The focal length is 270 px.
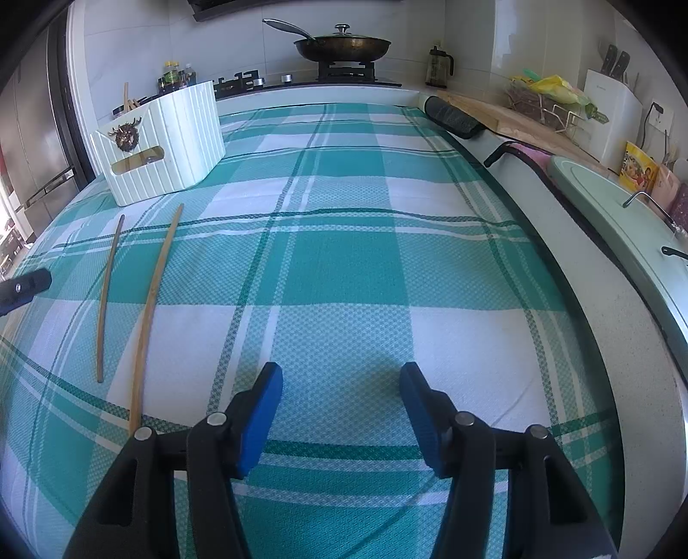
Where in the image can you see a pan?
[344,45]

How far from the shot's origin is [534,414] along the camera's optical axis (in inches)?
3.90

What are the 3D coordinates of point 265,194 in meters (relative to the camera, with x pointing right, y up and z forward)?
(-0.072, 0.100, 0.237)

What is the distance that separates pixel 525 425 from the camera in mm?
97

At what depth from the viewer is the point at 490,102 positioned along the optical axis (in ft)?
1.683

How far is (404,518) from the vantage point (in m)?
0.078

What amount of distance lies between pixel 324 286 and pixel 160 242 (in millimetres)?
166

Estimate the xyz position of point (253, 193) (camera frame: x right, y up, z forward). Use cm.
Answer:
(-8.6, 10.4, 23.9)

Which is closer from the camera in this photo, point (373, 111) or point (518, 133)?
point (518, 133)

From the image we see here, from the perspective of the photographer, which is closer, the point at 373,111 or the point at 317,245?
the point at 317,245

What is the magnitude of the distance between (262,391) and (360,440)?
48 millimetres

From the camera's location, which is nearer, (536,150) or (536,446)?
(536,446)

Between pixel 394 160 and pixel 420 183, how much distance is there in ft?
0.208

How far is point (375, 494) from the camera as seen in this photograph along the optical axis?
0.087m

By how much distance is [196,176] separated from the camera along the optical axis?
0.264m

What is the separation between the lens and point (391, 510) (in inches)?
3.21

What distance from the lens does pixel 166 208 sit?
0.237 meters

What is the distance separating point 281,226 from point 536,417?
8.48 inches
